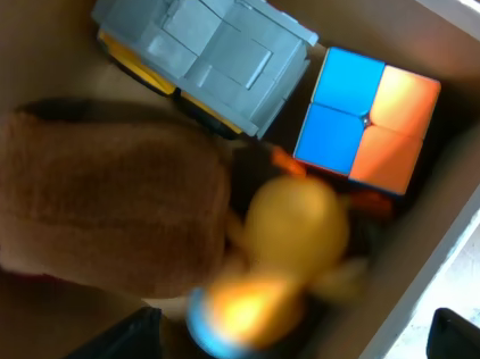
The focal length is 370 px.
Question: Determine the left-right offset of the toy car at 207,44 from the fingertips.
[A] left: 1.2 in [B] right: 1.2 in
Answer: A

Question: Tell me the along-axis distance from the gripper's tips to the toy car at 207,44.
[A] 6.3 in [B] 3.1 in
Answer: B

